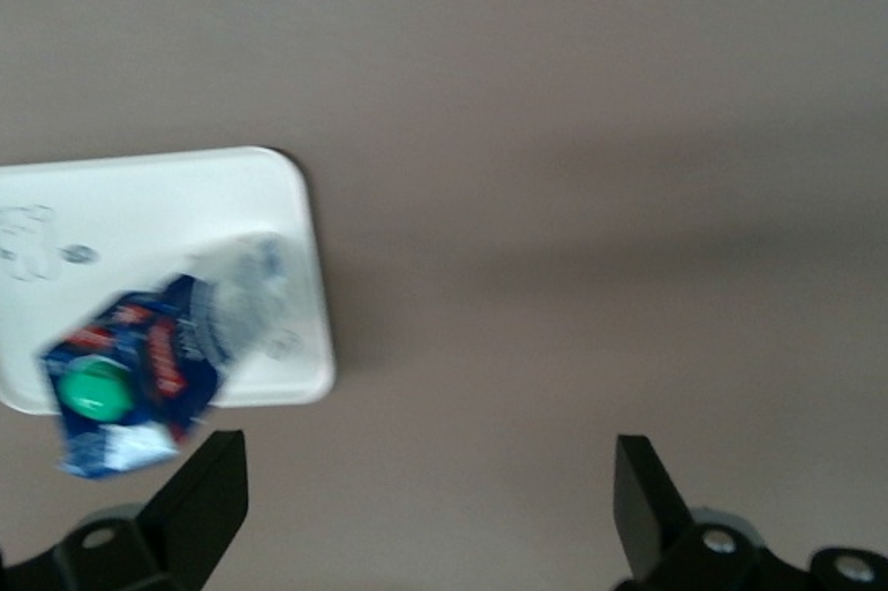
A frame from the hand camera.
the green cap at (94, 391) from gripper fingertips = 10.1 inches
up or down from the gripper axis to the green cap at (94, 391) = down
